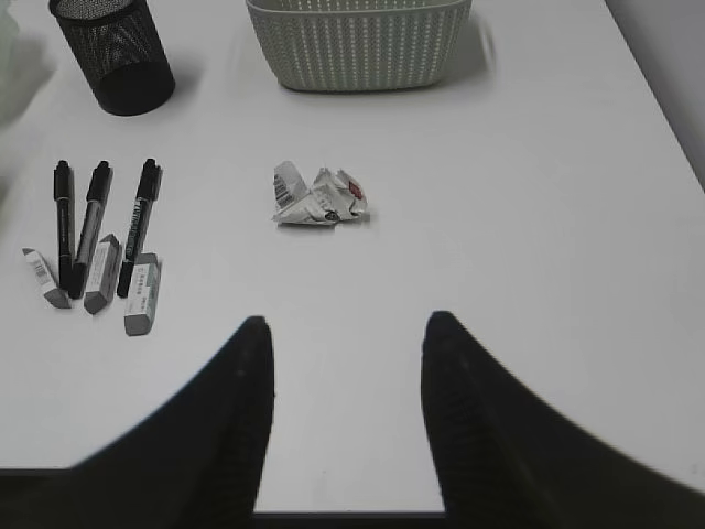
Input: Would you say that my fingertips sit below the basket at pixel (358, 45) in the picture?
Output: Yes.
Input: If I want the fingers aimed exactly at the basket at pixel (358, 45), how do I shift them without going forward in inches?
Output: Along its own axes, the gripper should go toward the basket at pixel (358, 45) by 0.6 in right and 1.4 in up.
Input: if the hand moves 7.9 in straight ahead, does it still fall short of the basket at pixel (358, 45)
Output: yes
